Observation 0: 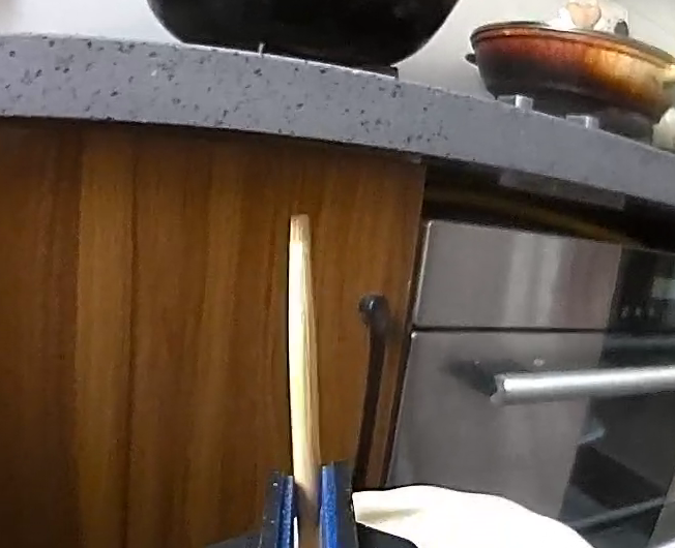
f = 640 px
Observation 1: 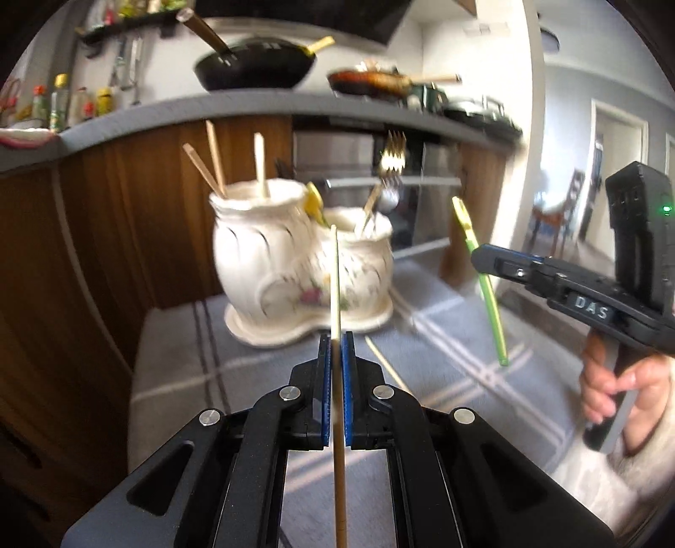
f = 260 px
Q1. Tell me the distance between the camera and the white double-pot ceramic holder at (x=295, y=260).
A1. About 21.2 cm.

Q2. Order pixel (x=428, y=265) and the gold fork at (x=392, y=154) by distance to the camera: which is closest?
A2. The nearer one is the gold fork at (x=392, y=154).

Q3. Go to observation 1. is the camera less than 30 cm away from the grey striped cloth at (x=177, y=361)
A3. yep

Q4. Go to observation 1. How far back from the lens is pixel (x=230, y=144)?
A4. Roughly 39.4 cm from the viewpoint.

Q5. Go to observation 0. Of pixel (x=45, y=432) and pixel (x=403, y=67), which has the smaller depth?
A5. Pixel (x=45, y=432) is nearer the lens.

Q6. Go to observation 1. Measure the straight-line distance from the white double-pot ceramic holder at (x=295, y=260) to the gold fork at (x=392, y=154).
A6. Around 17.5 cm.

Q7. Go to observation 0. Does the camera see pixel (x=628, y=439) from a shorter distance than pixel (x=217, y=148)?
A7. nope

